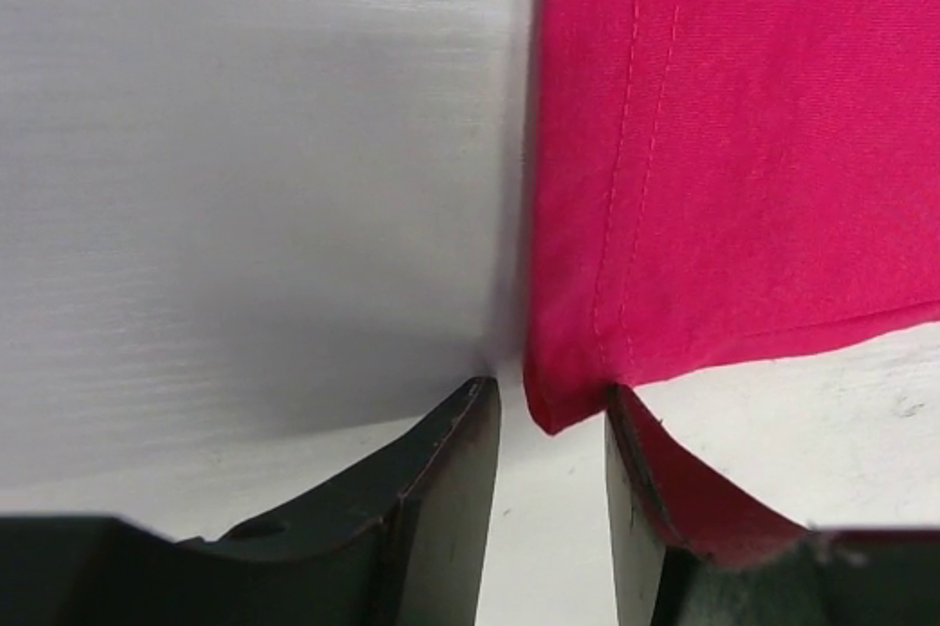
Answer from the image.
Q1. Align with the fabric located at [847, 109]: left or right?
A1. right

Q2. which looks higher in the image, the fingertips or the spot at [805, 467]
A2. the fingertips

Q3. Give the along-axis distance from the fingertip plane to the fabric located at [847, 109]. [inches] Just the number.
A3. 1.3

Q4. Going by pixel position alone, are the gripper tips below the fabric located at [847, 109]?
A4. yes

